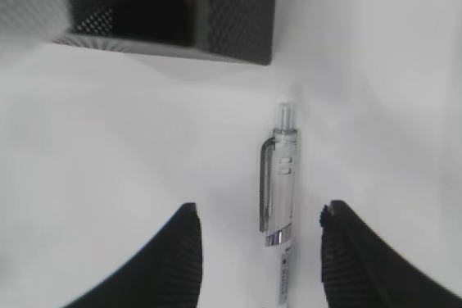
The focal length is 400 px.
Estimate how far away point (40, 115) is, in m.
0.193
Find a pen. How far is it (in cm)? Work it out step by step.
Position in the image: (279, 156)
Opposite edges: (260, 221), (291, 222)
Size in the image = √((291 − 260)² + (222 − 221)²) = 31 px
Real size ≈ 1.4 cm
Distance from the camera = focal length × real size ÷ size in the image = 400 × 1.4 ÷ 31 = 18.1 cm
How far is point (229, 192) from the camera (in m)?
0.185
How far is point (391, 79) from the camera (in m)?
0.168
